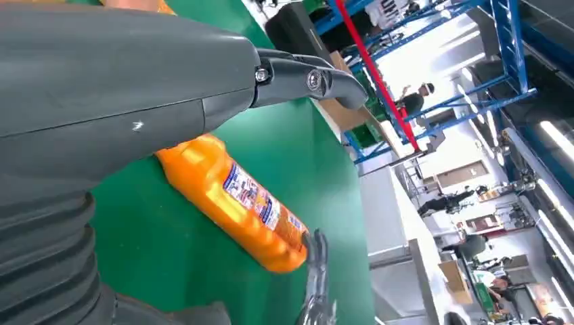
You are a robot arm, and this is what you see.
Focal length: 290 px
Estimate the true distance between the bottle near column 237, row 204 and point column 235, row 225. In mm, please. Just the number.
27
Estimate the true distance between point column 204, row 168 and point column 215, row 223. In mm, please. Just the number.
84
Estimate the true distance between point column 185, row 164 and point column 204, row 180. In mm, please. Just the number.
26
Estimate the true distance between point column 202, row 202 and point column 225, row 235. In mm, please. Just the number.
66
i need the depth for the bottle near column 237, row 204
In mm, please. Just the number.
339
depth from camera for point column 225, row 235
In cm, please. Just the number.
37.0
